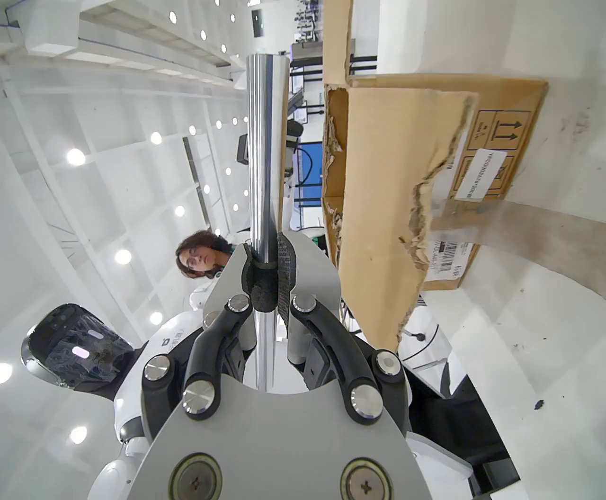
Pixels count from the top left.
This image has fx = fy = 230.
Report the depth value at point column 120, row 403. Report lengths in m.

0.456 m

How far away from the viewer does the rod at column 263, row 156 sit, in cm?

9.6 cm

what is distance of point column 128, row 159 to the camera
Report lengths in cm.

362.0 cm

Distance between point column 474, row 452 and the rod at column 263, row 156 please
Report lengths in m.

0.887 m

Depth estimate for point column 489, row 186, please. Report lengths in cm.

20.4 cm

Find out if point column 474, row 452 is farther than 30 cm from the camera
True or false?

True

